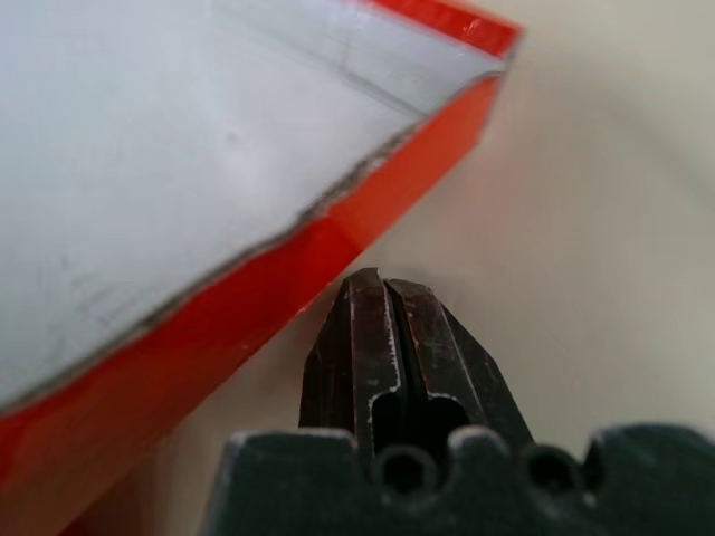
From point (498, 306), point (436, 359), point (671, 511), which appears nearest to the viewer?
point (671, 511)

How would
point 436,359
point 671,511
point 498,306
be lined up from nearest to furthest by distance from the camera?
point 671,511 < point 436,359 < point 498,306

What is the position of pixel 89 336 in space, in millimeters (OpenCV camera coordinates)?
(-80, 21, 134)

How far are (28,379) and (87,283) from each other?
1.27 inches

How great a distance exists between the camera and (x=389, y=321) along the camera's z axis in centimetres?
7.3

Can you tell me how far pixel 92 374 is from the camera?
3.11 inches

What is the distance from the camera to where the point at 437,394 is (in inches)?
2.47

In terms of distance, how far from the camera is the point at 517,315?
10.0cm

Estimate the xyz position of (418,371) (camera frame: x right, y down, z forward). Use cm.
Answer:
(1.0, 1.6, 6.6)

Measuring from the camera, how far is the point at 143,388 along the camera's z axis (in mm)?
90

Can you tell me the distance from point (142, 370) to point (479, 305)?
7.3 centimetres

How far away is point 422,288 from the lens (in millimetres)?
84

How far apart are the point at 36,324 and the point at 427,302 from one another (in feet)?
0.410

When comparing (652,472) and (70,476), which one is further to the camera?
(70,476)

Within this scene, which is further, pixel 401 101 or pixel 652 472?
pixel 401 101

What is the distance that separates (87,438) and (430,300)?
72mm

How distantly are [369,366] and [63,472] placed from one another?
69 millimetres

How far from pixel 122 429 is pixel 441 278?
0.077m

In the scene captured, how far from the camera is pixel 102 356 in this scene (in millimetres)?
80

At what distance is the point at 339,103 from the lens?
122 millimetres

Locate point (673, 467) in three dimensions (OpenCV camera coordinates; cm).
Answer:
(3.8, 2.4, 5.2)

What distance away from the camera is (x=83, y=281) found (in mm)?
141

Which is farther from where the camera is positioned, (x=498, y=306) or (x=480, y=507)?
(x=498, y=306)
